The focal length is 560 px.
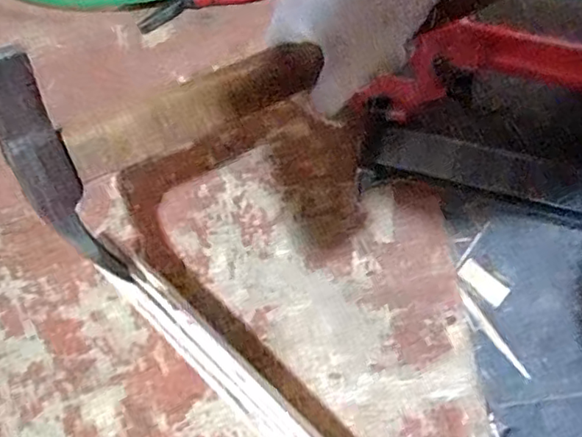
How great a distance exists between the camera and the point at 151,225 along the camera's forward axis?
48.6cm

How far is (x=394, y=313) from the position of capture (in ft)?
1.411

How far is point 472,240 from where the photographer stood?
17.80 inches

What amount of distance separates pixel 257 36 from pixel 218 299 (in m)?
0.248

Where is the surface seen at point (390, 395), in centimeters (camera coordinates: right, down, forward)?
(7.4, 12.4, 41.4)

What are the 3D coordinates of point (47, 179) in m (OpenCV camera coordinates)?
(-0.120, -0.022, 0.298)

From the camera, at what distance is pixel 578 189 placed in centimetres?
43.1

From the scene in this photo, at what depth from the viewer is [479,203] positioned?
0.442 metres

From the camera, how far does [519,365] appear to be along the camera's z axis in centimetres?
42.3

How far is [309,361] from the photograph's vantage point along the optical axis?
1.410ft

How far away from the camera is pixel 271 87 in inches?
13.44

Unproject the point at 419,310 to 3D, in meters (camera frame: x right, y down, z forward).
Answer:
(0.099, 0.068, 0.428)

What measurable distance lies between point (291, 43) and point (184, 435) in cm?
28.1

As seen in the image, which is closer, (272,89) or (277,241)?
(272,89)

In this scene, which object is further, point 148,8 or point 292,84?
point 148,8

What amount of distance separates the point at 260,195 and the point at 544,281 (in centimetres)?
24.2

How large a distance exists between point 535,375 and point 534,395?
0.014 m

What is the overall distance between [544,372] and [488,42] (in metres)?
0.265

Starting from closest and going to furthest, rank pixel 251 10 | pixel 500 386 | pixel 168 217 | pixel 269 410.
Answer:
pixel 269 410 < pixel 500 386 < pixel 168 217 < pixel 251 10

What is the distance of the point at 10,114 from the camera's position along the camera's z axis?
0.919 feet

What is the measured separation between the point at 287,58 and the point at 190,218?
190mm

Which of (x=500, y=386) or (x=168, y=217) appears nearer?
(x=500, y=386)

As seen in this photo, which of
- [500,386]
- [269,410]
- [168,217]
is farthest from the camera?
[168,217]
